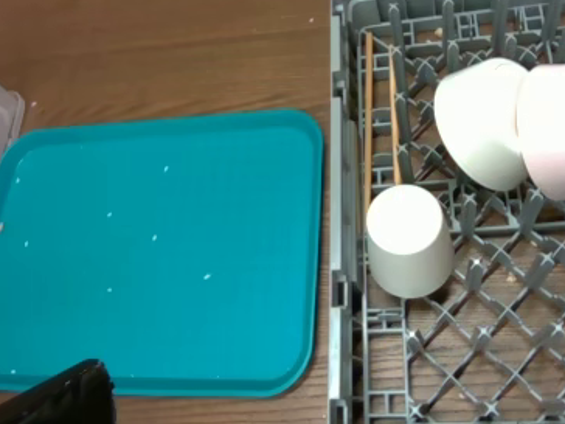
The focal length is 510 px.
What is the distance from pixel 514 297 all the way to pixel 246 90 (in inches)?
15.12

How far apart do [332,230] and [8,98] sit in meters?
0.512

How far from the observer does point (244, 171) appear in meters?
0.572

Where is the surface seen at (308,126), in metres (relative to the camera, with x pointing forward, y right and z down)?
(0.562, 0.030, -0.095)

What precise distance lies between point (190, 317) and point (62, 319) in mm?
146

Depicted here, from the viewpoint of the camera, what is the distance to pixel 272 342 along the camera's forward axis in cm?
49.0

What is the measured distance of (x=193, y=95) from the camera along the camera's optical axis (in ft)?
2.096

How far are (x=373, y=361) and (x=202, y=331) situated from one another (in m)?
0.174

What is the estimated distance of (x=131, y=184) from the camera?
611 mm

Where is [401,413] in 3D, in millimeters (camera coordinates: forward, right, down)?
(422, 102, 172)

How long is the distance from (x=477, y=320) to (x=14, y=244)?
0.522 metres

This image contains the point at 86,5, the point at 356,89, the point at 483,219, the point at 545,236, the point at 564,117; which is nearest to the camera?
the point at 564,117

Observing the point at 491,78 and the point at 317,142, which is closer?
the point at 491,78

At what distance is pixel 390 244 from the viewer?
358 mm

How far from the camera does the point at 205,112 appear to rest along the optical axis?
62.2cm

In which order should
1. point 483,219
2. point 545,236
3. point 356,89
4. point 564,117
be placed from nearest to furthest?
point 564,117 < point 545,236 < point 483,219 < point 356,89

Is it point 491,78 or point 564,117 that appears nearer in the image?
point 564,117

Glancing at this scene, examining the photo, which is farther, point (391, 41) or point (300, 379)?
point (391, 41)

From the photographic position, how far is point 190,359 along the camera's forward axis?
510 millimetres

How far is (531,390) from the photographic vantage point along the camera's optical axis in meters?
0.392

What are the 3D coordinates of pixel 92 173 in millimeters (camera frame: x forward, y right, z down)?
(634, -223, -47)

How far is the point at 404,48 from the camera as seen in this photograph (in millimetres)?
544

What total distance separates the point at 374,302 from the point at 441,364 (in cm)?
8.0
